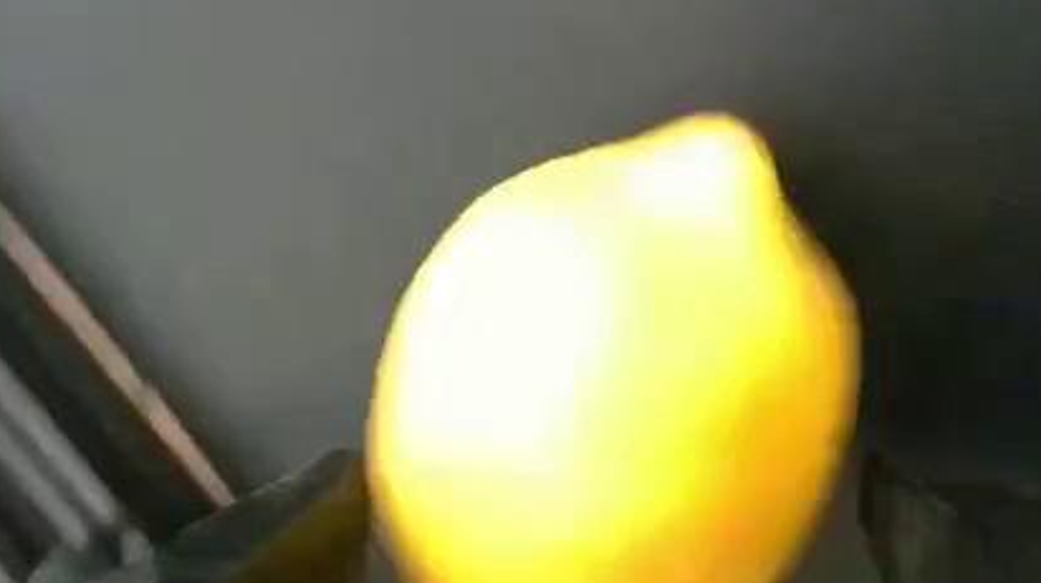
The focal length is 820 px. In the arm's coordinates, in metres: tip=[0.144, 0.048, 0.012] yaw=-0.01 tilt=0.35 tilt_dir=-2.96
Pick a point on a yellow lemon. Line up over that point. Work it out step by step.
Yellow lemon: pixel (615, 400)
Spot straight below the gripper: (615, 499)
Error right in the image ≈ 0.005 m
Error up in the image ≈ 0.025 m
Image right, in the arm's axes = (cos(yaw), sin(yaw)) = (cos(-0.01), sin(-0.01)) = (1.000, -0.010)
Image up, in the arm's axes = (-sin(yaw), cos(yaw)) = (0.010, 1.000)
Move = error right × image right + error up × image up = 0.005 × (1.000, -0.010) + 0.025 × (0.010, 1.000) = (0.005, 0.025) m
New position = tip + move = (0.144, 0.048) + (0.005, 0.025) = (0.149, 0.073) m
Length of the move = √(0.005² + 0.025²) = 0.025 m
Lined up to begin with (within 0.02 m)? 0.025 ≥ 0.02, so no
